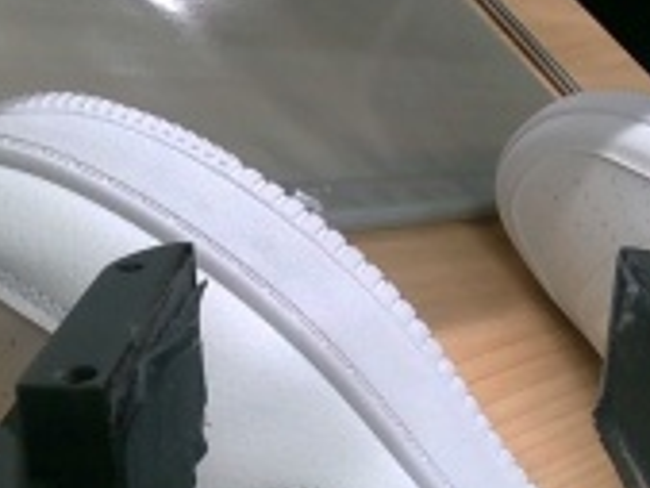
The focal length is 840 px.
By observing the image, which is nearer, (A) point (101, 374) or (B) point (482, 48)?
(A) point (101, 374)

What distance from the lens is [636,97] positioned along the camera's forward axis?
1.197 ft

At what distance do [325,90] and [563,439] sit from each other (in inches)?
8.24

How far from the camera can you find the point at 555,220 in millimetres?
361

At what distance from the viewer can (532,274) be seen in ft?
1.331

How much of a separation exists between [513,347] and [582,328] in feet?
0.124

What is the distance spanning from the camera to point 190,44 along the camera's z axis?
0.401 m

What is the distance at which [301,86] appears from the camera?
0.421m

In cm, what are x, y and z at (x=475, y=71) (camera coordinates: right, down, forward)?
(9.6, -10.8, 53.7)

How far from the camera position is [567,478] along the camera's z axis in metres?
0.315

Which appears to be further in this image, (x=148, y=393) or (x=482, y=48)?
(x=482, y=48)

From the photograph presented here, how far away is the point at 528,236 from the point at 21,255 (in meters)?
0.263

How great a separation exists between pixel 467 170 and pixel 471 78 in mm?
107

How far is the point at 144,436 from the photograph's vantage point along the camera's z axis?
0.271 ft

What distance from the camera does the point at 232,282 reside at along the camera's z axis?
16.3cm

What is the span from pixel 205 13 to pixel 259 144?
0.308 ft

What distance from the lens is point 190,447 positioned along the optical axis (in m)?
0.100

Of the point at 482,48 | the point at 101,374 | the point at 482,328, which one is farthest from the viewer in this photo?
the point at 482,48

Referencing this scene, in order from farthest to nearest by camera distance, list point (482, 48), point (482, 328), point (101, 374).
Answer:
point (482, 48) → point (482, 328) → point (101, 374)

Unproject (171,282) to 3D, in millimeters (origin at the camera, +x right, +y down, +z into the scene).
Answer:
(-18, 5, 97)

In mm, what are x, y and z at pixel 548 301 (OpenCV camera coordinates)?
(107, 28, 396)

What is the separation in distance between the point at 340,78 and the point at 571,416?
0.693ft
